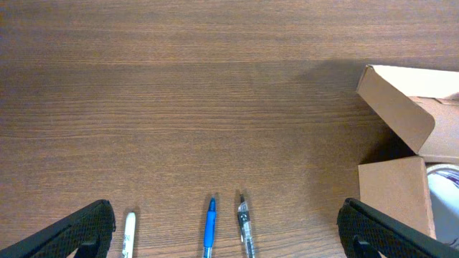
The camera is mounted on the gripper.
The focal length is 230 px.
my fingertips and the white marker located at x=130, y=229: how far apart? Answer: roughly 23.4 cm
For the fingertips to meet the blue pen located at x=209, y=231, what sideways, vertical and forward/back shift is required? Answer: 2.4 cm left, 16.1 cm down, 12.6 cm forward
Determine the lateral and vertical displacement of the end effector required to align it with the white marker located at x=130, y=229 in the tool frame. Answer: 12.0 cm left, 15.7 cm down
